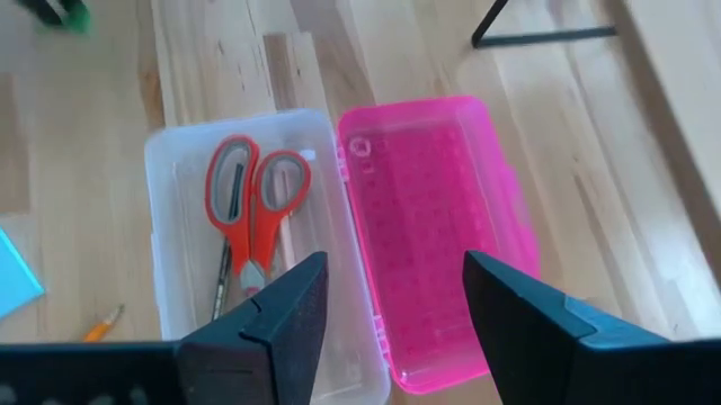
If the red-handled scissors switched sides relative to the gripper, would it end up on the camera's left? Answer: no
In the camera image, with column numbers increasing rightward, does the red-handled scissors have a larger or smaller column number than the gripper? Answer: smaller
